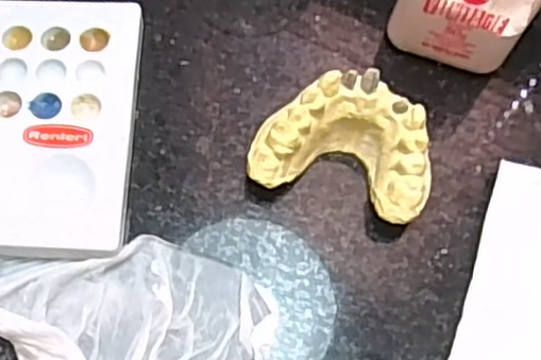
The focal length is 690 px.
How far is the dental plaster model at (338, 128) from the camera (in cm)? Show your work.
Edges: (247, 152), (429, 151)
True size ≈ 5.8 cm
Size in the image = √((429 - 247)² + (152 - 151)²) = 182 px
Distance = focal length × true size / size in the image = 690 × 5.8 / 182 = 22.0 cm
